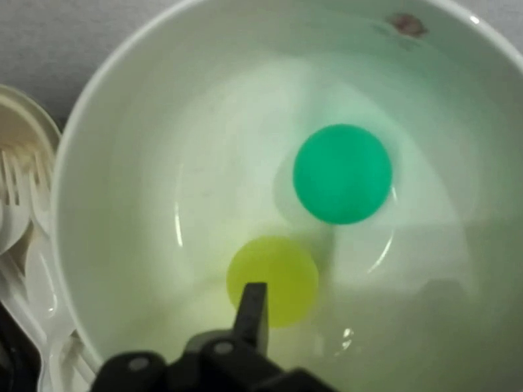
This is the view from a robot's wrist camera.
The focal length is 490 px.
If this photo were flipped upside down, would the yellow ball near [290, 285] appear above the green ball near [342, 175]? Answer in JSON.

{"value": "yes"}

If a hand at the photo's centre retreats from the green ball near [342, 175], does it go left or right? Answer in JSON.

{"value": "left"}

